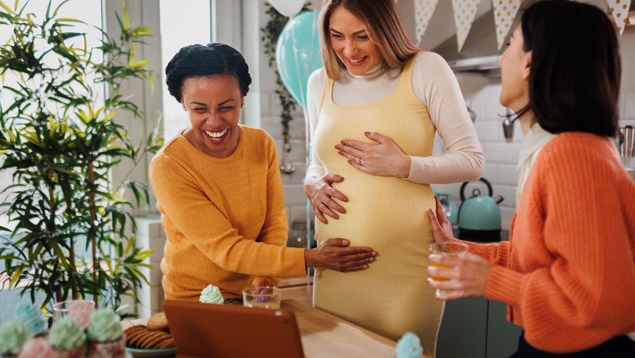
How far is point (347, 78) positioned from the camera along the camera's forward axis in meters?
1.59

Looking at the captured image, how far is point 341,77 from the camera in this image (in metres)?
1.60

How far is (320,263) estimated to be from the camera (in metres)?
1.48

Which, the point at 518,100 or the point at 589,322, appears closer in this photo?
the point at 589,322

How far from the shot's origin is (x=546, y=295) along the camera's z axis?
2.85 ft

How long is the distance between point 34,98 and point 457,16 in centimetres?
204

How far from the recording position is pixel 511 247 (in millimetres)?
1084

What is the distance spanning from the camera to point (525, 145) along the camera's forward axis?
1016 mm

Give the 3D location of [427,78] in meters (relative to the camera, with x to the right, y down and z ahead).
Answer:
(0.30, -0.27, 1.43)

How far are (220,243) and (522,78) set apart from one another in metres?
0.88

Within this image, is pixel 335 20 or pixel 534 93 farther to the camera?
pixel 335 20

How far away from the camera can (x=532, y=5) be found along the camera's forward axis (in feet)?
3.30

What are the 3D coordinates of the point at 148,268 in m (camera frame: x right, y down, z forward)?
(-0.93, 0.49, 2.92)

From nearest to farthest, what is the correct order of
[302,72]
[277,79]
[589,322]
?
[589,322] < [302,72] < [277,79]

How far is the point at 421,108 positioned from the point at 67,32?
1.80m

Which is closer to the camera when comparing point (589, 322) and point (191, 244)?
point (589, 322)

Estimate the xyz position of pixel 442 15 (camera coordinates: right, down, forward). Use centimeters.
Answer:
(76, -100, 324)

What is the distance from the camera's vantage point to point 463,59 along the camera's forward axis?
9.45ft

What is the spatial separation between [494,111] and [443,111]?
188 centimetres

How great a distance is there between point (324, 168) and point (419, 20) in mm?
1268

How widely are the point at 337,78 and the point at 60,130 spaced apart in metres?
1.39

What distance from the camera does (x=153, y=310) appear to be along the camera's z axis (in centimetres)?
291

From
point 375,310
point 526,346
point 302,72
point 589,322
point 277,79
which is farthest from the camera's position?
point 277,79
